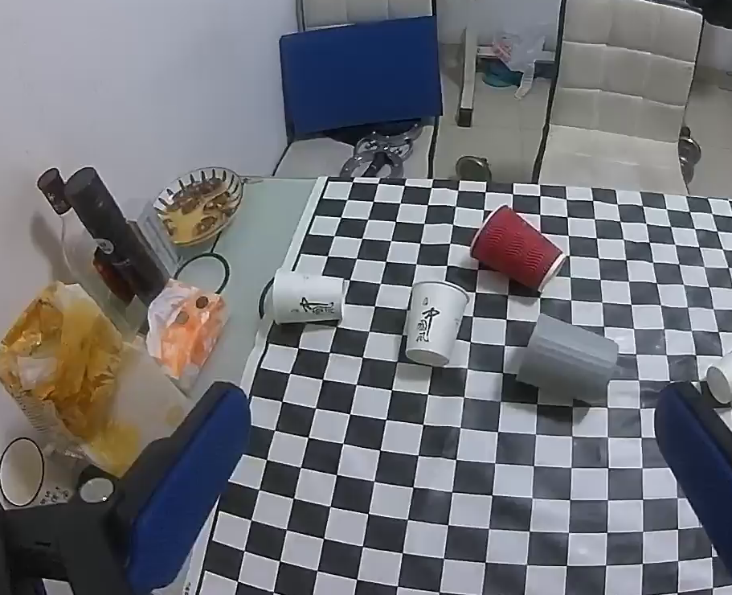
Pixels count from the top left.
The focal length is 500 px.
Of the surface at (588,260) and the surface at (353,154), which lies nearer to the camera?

surface at (588,260)

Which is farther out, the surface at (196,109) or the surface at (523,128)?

surface at (523,128)

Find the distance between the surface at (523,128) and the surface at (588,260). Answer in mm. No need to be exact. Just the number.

1459

